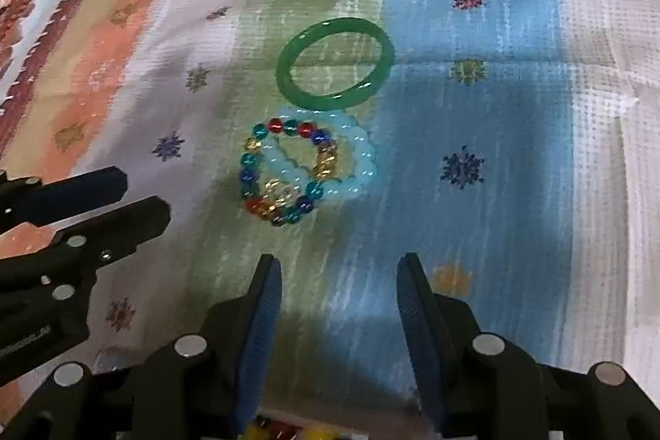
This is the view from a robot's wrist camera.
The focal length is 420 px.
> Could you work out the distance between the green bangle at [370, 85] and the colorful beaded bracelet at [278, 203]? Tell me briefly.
Somewhere around 0.086 m.
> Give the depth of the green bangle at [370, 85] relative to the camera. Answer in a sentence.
The green bangle at [370, 85] sits about 0.240 m away.
